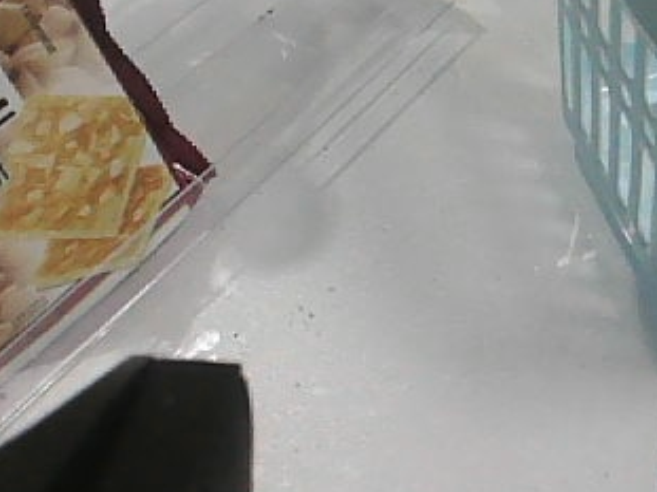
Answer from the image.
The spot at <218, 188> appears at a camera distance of 18.5 inches.
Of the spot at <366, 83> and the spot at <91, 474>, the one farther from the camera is the spot at <366, 83>.
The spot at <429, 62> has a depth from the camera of 19.9 inches.
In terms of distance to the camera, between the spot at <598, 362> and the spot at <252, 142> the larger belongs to the spot at <252, 142>.
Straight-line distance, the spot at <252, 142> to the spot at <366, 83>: 2.5 inches.
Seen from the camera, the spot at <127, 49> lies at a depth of 21.0 inches.
